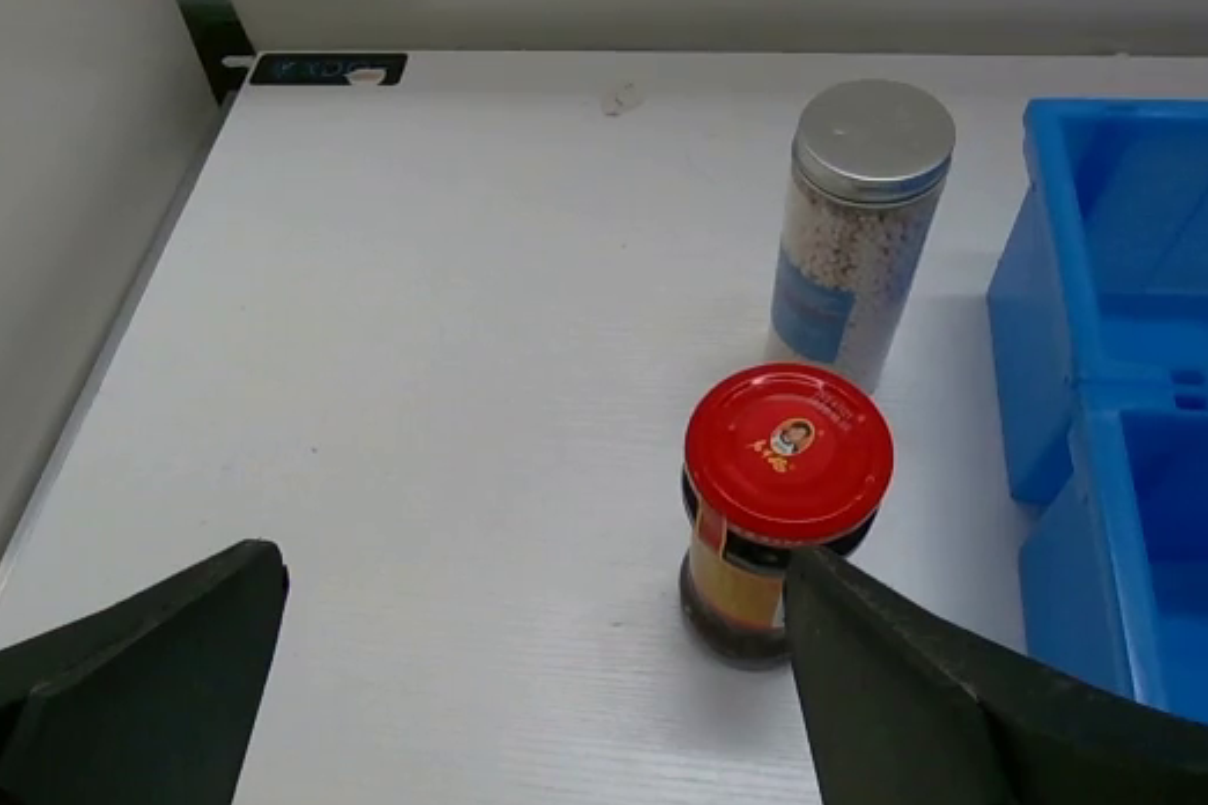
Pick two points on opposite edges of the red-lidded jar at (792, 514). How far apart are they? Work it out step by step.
Actual size ≈ 5.8 cm
Edge pixels: (687, 512), (872, 516)
Size in the image = sqrt((872 - 687)^2 + (516 - 512)^2) = 185 px
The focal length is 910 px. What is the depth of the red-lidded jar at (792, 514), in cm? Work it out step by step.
Distance = focal length * actual size / size in the image = 910 * 5.8 / 185 = 28.5 cm
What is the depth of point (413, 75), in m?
0.619
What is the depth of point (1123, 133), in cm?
38.7
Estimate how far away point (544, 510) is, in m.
0.440
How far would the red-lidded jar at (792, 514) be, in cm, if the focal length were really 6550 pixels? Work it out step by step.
Distance = focal length * actual size / size in the image = 6550 * 5.8 / 185 = 205.4 cm
